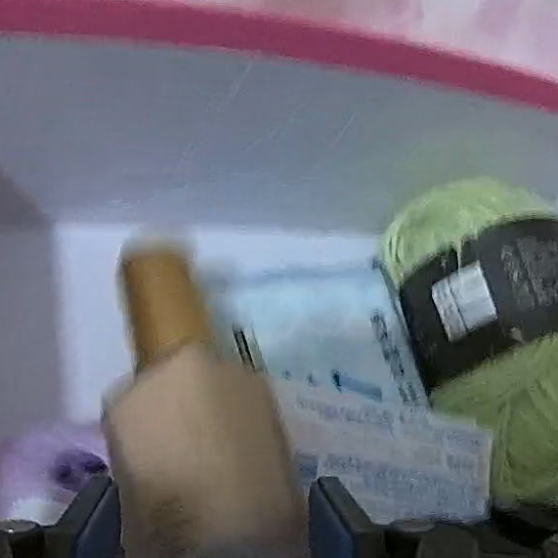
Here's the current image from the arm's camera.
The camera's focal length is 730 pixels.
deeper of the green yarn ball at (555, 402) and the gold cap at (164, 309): green yarn ball
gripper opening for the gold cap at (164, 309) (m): 0.02
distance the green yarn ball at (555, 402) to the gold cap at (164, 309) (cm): 14
